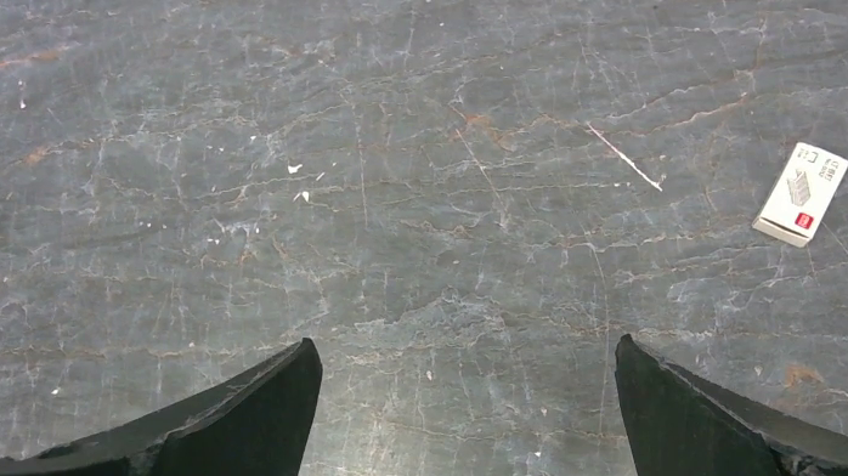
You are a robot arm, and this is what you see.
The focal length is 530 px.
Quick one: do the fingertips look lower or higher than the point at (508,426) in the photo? higher
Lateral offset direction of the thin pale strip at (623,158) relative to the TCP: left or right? right
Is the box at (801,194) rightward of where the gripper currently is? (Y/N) Y
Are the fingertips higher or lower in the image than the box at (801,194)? lower
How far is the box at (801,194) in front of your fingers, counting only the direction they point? 15.3 cm
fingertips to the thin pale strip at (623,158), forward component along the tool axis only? 20.2 cm
